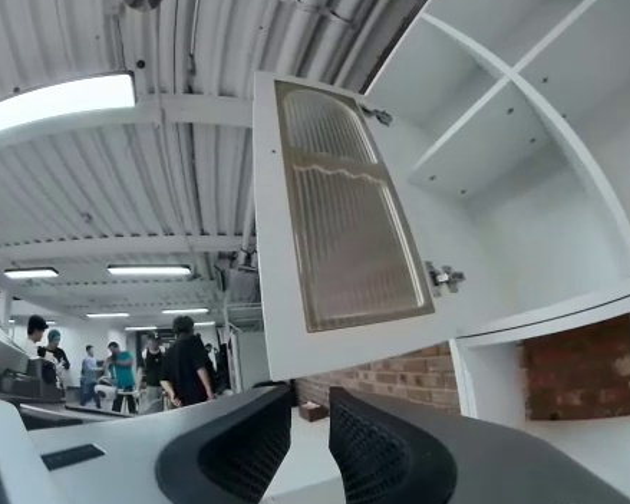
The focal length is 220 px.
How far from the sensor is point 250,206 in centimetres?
185.1

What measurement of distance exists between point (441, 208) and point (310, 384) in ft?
5.530

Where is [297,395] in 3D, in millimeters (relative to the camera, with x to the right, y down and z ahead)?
(-176, 1408, 1851)

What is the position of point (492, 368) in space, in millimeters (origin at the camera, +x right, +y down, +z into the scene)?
(326, 202, 290)

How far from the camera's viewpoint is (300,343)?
0.725 feet

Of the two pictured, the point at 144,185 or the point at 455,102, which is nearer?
the point at 455,102

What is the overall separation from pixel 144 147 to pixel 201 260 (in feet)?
7.161

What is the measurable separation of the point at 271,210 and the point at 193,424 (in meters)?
0.257

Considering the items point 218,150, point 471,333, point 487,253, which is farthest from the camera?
point 218,150

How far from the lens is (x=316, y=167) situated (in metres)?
0.354

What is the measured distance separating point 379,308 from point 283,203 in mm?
194

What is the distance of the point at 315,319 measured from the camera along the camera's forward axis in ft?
0.785

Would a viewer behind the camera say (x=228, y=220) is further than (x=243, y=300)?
No

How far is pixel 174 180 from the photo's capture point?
1859mm

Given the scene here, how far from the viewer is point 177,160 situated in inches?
65.55

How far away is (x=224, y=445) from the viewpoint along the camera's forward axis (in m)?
0.055

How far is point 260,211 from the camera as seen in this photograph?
0.280 m

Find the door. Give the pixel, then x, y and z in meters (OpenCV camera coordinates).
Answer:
(342,220), at (0.040, -0.047, 0.320)
